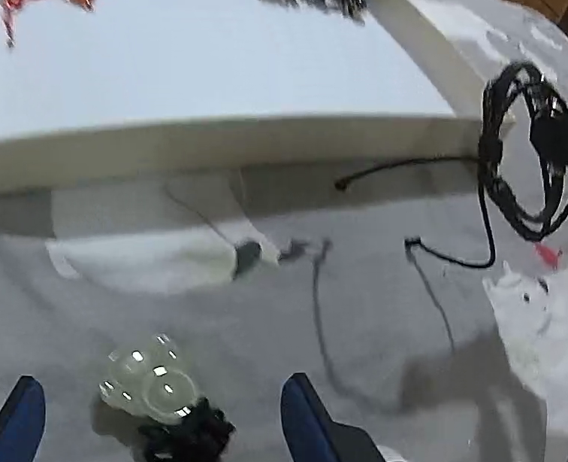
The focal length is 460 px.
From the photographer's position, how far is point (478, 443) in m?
0.176

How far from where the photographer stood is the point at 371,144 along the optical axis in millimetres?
239

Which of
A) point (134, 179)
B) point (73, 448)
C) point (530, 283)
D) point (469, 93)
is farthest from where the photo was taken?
point (469, 93)

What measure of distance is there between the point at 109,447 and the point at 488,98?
18.6 centimetres

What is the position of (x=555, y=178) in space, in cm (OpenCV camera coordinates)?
(12.3, -2.5, 18.0)

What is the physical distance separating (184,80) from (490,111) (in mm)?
167

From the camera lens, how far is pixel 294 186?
22.5 centimetres

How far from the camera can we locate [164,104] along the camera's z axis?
0.771 ft

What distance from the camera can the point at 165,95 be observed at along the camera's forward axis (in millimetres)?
239

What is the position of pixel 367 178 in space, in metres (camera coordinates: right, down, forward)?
(0.045, -0.028, 0.243)

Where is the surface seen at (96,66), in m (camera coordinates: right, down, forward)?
(-0.103, -0.098, 0.241)

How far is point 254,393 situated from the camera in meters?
0.162

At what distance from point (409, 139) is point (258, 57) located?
109 mm

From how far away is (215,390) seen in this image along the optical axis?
0.519ft

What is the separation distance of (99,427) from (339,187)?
15.7 cm

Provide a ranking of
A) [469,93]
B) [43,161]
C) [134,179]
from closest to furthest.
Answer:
[43,161]
[134,179]
[469,93]

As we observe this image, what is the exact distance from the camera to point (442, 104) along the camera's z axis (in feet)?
1.033

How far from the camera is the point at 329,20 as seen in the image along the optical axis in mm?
341

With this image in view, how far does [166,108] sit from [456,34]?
0.321m

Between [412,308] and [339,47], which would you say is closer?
[412,308]

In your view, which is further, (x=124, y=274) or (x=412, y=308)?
(x=412, y=308)

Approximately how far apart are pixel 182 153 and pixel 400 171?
0.125 m

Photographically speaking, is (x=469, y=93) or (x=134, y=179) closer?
(x=134, y=179)
